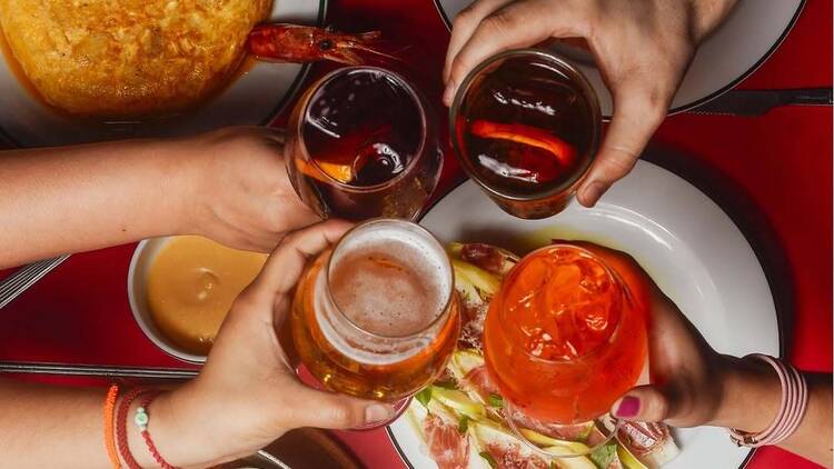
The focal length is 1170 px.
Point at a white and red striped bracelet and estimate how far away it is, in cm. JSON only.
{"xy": [785, 410], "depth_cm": 75.8}
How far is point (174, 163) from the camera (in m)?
0.772
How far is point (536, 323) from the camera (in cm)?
67.5
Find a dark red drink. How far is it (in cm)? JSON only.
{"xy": [526, 130], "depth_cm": 69.6}
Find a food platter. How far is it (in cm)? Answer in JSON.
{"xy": [663, 251], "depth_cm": 81.7}
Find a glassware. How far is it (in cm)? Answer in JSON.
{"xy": [378, 312], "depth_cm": 65.0}
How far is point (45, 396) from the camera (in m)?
0.772
